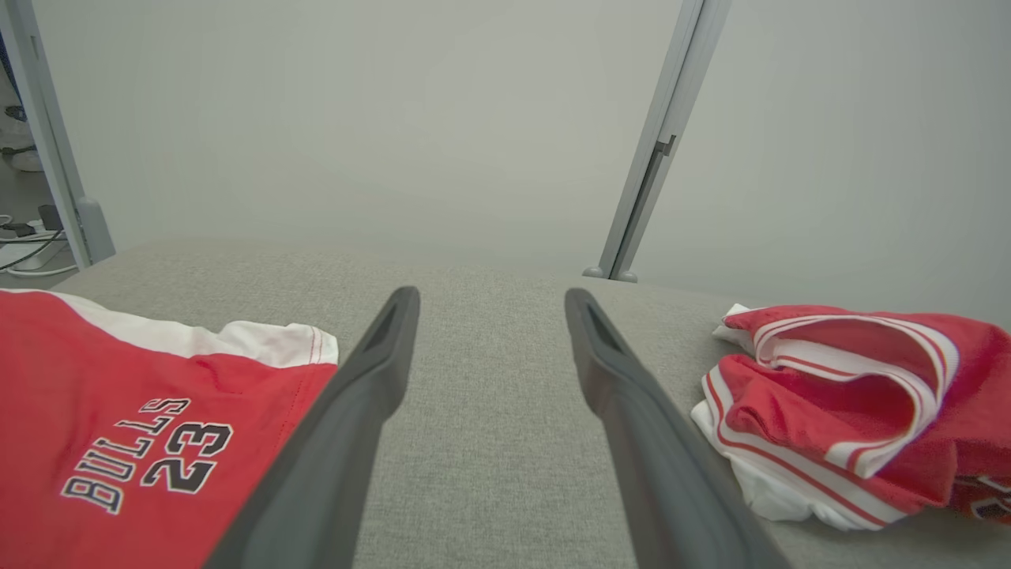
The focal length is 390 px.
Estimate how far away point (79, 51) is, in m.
0.57
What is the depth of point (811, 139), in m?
0.65
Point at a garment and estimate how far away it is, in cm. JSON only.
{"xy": [853, 403], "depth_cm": 21.5}
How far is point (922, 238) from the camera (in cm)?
72.6
